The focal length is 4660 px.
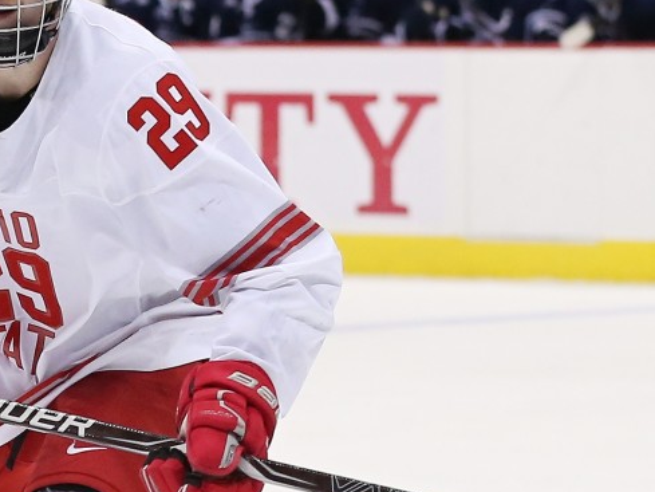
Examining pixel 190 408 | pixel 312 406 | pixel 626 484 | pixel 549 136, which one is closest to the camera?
pixel 190 408

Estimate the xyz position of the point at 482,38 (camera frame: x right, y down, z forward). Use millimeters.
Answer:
(617, -825, 18523)

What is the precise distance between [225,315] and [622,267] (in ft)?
37.7

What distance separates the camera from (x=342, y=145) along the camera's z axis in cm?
1651

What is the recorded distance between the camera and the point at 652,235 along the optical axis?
1587cm

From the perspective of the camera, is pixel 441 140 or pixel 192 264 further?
pixel 441 140

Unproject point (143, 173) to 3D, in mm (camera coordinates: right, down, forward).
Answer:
(-179, -71, 4541)

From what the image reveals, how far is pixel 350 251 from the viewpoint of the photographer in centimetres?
1660

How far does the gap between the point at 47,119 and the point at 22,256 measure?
164 millimetres

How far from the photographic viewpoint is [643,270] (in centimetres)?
1591

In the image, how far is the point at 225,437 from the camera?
167 inches

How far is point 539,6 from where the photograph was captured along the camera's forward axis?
18232mm

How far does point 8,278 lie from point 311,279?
0.33 m

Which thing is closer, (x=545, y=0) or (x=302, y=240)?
(x=302, y=240)

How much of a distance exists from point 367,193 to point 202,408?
12.2 m

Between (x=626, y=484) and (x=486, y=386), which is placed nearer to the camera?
(x=626, y=484)

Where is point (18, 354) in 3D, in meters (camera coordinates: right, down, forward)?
(-0.32, 0.11, 4.85)

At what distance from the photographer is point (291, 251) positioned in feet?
15.2

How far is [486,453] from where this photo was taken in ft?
31.5

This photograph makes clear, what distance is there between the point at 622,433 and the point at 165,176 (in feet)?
18.7

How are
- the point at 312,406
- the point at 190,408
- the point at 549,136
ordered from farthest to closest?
1. the point at 549,136
2. the point at 312,406
3. the point at 190,408

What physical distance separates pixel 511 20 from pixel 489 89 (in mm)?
2164

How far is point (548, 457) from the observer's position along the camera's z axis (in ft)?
31.3
